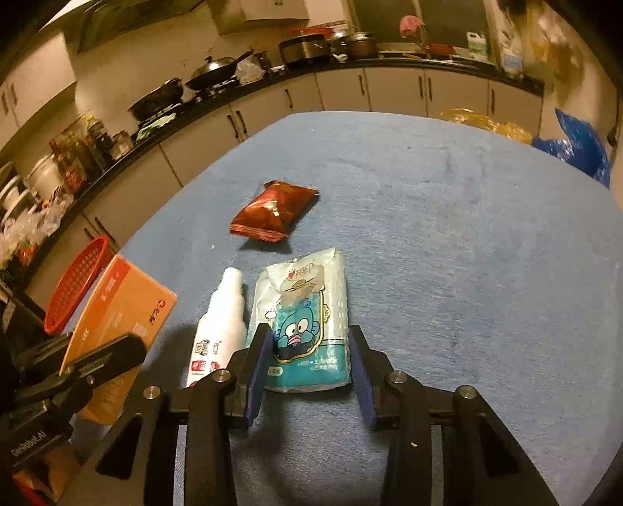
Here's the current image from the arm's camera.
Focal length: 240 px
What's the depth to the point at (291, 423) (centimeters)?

10

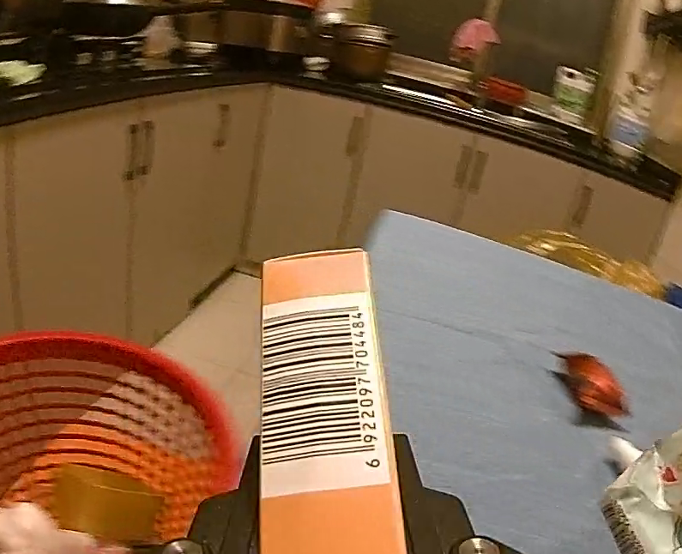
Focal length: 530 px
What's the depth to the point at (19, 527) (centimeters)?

22

